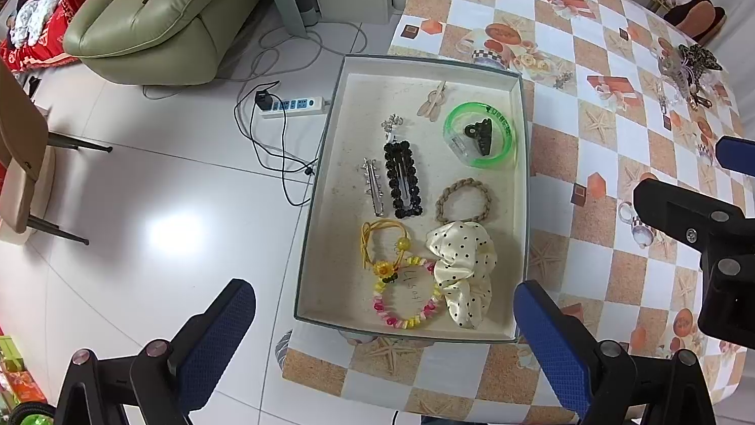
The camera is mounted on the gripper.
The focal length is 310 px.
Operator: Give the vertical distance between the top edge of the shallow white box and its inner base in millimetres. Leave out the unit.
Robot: 24
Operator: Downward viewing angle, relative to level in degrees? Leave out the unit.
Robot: 78
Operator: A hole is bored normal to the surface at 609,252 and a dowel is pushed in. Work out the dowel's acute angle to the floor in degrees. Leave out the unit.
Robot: 90
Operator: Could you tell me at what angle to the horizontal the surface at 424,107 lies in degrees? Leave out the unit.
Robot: 3
